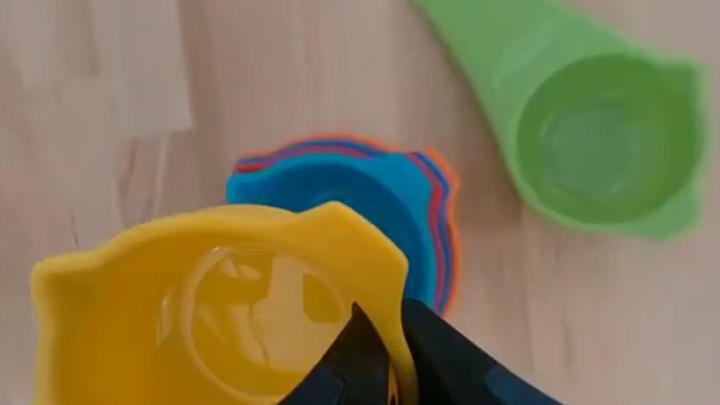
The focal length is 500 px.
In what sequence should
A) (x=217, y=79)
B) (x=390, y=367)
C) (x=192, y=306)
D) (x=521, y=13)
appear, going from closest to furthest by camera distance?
(x=390, y=367) < (x=192, y=306) < (x=521, y=13) < (x=217, y=79)

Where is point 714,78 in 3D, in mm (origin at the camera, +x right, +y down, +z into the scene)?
(129, -45, 187)

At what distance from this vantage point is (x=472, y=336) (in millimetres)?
210

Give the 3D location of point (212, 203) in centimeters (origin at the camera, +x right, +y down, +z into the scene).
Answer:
(-6.9, 0.1, 23.2)

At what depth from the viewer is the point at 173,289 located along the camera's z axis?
11.8 cm

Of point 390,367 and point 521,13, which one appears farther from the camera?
point 521,13

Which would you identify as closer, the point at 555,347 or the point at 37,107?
the point at 555,347

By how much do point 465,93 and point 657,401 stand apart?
145 millimetres

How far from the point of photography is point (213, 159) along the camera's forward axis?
0.231m

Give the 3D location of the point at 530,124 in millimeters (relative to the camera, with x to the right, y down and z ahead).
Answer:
(60, -27, 180)

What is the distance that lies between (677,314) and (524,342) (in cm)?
5.8

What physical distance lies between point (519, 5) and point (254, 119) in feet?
0.384

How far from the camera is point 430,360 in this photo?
0.075m

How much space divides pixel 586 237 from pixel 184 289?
0.506ft

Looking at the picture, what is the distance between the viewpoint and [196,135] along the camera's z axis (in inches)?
9.13

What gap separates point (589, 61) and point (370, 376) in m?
0.144

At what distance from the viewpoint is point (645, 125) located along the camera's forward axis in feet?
0.569

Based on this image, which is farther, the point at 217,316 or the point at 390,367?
the point at 217,316

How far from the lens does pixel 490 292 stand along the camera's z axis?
0.208 meters

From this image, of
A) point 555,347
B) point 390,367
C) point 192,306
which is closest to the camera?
point 390,367

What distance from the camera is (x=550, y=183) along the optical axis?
0.180m

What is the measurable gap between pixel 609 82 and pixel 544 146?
2.9 cm

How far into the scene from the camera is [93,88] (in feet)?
0.795
